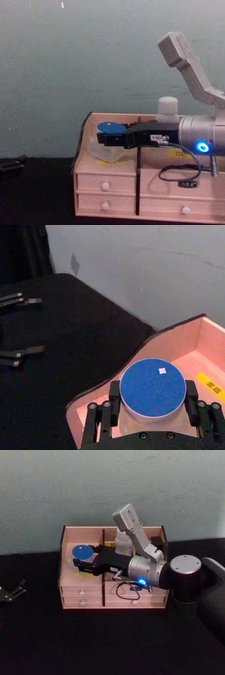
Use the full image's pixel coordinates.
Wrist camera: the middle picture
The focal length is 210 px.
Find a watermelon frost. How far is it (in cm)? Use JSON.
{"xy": [152, 386], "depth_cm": 14.4}
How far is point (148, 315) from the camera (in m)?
0.479
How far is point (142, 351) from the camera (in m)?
0.231
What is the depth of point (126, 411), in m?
0.141
